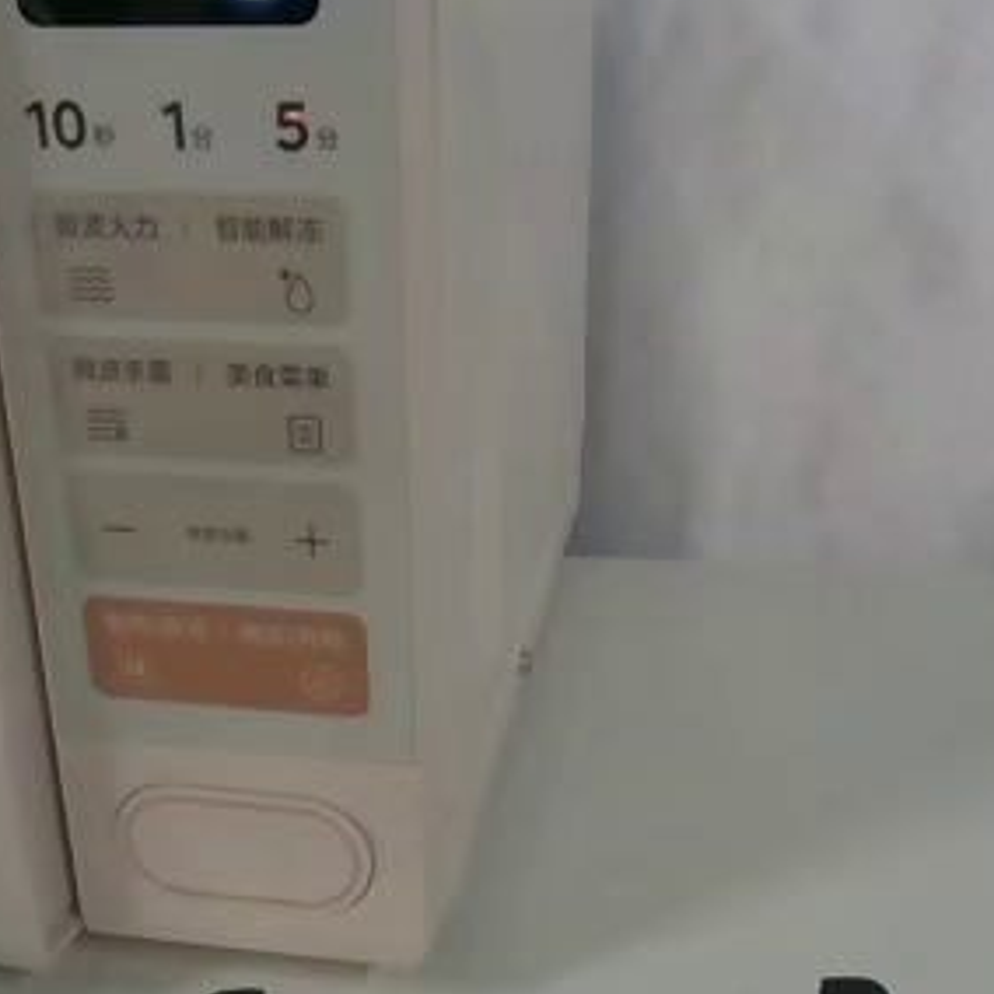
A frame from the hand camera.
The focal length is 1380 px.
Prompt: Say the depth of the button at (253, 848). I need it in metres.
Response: About 0.297 metres.

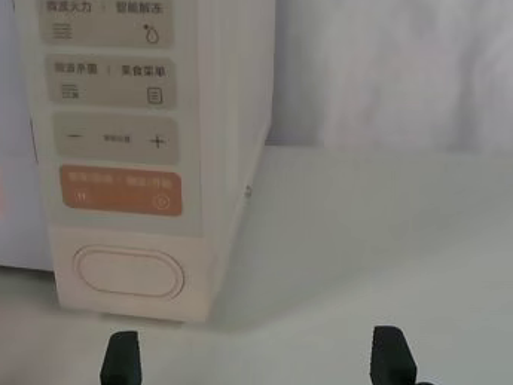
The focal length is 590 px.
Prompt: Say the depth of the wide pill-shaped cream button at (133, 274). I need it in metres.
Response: About 0.294 metres.

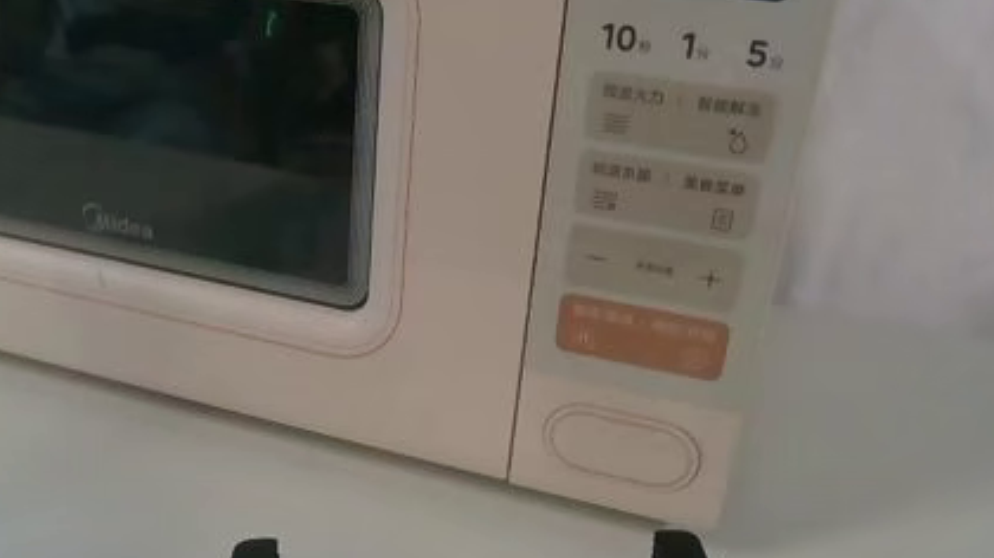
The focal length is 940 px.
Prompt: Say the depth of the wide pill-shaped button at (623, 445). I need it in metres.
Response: About 0.348 metres.

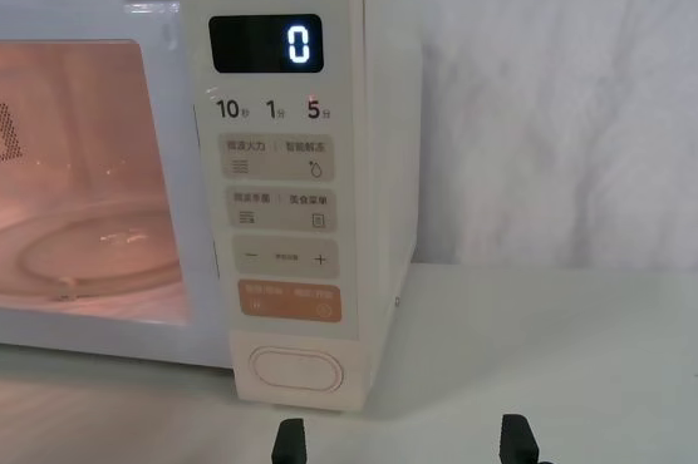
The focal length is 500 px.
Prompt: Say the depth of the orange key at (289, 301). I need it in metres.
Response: About 0.275 metres.

